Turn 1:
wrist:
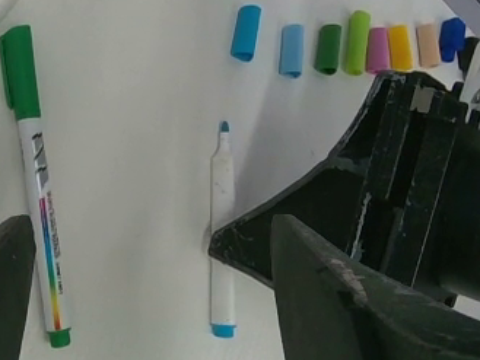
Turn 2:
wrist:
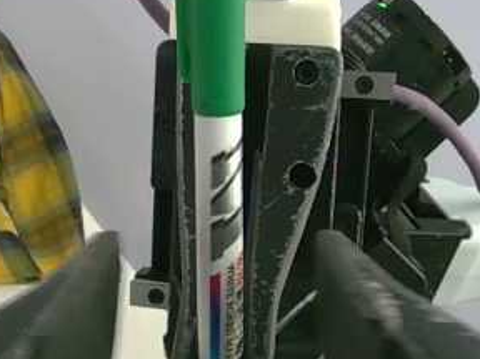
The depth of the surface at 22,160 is 0.661 meters.
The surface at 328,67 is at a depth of 0.193 meters.
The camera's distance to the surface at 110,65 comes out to 0.874 meters.
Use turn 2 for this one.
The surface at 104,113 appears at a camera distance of 0.879 meters.
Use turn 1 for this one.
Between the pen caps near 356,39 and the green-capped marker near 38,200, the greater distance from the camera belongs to the pen caps.
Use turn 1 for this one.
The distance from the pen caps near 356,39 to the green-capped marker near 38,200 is 0.233 meters.
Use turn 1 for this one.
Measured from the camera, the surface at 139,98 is 0.279 meters away.
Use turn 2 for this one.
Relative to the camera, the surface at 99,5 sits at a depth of 0.874 meters.
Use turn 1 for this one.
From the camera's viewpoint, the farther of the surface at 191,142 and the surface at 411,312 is the surface at 191,142.
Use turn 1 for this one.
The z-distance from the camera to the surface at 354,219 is 0.226 meters.
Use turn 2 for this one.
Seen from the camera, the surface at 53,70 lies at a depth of 0.891 meters.
